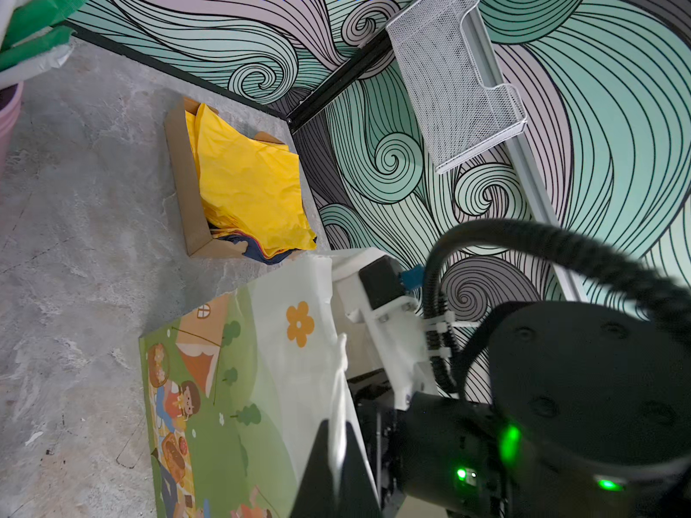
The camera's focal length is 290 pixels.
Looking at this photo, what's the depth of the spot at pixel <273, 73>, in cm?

About 62 centimetres.

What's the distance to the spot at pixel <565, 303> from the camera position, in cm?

Depth: 12 centimetres.

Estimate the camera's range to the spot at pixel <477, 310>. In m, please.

0.63 metres.

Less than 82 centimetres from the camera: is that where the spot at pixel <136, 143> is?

yes

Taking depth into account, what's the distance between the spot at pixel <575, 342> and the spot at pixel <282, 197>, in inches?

19 inches

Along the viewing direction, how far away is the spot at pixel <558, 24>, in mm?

That's 515 millimetres.

